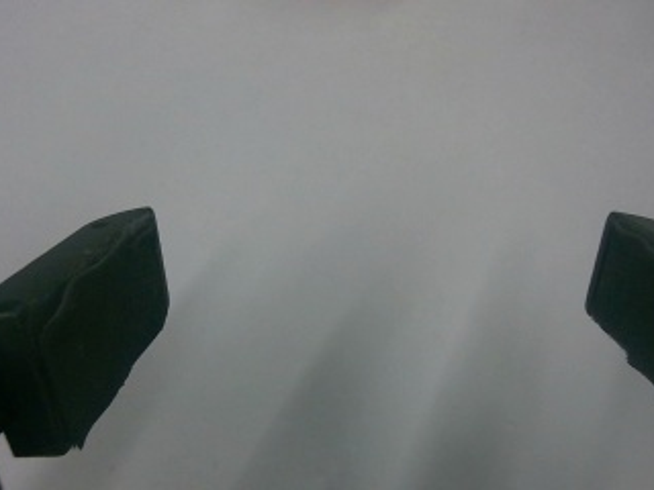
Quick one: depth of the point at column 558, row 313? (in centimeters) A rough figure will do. 14
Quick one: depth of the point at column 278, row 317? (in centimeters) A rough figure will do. 15
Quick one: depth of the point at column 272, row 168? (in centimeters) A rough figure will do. 18
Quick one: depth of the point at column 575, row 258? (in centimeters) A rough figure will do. 15
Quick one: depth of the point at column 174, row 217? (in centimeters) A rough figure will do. 17
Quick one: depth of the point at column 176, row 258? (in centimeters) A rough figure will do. 16
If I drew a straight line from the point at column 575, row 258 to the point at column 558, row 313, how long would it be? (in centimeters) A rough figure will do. 2
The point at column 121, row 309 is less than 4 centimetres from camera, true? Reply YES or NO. NO
